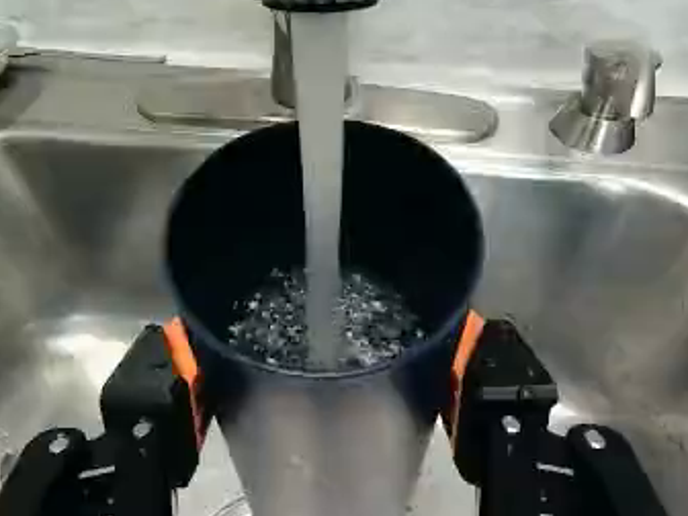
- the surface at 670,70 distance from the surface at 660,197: 14.3 cm
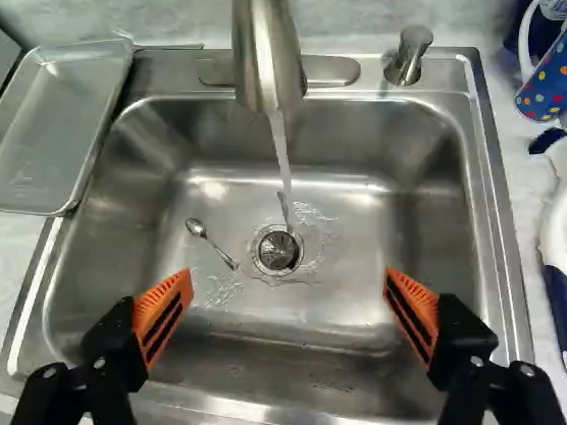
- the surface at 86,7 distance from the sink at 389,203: 64.9 cm
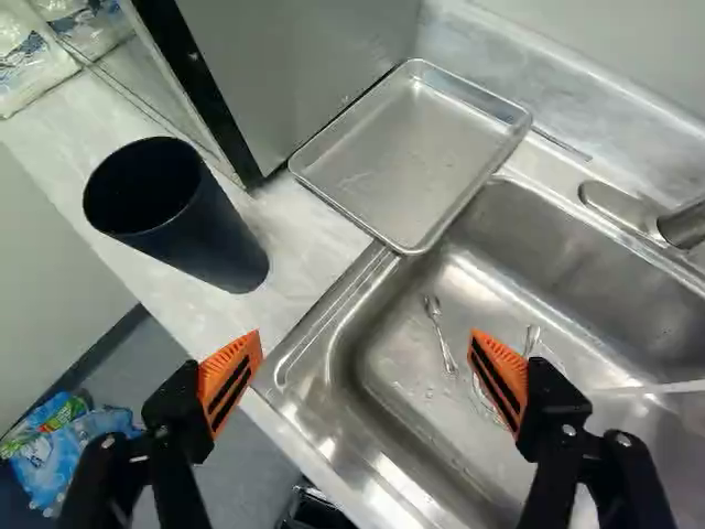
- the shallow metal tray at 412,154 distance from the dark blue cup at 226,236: 30.6 cm
